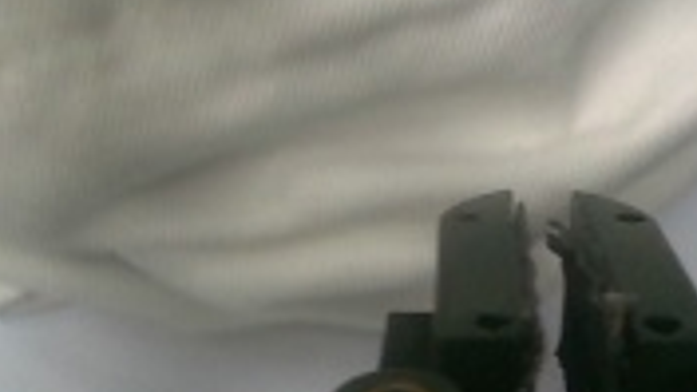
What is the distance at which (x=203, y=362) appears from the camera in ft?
0.585

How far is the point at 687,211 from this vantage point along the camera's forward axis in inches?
7.68

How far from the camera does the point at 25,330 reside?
0.593 ft

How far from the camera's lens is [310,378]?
0.580 feet

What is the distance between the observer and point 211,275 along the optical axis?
13.3cm
